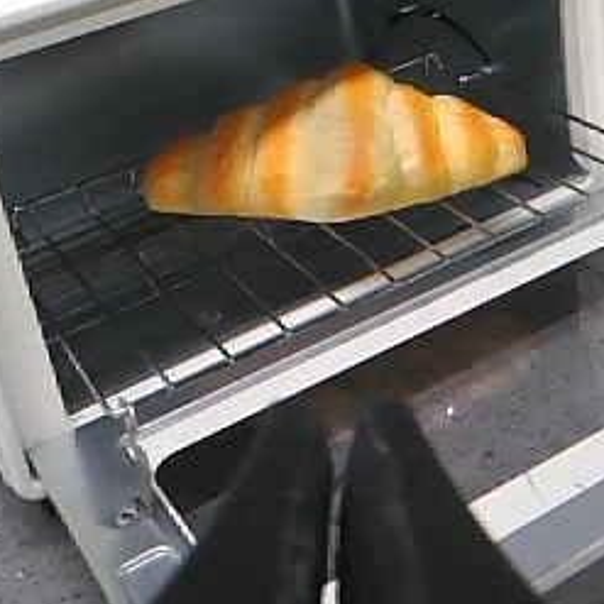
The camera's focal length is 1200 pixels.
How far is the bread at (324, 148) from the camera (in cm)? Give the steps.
True span ~ 14.1 cm
Edge pixels: (145, 193), (479, 110)
Span in the image = sqrt((479 - 145)**2 + (193 - 110)**2) = 344 px
Distance = focal length * true span / span in the image = 1200 * 14.1 / 344 = 49.2 cm
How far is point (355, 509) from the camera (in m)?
0.092
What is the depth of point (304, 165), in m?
0.457
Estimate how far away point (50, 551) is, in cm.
44.6
